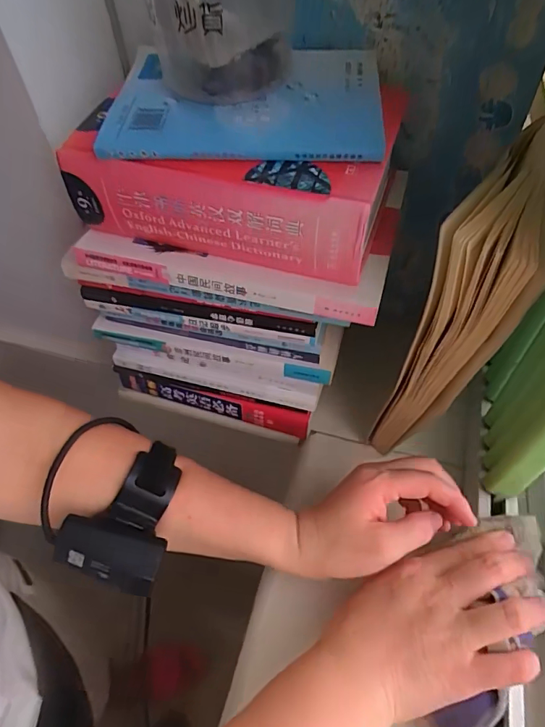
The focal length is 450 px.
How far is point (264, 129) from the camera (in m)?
0.302
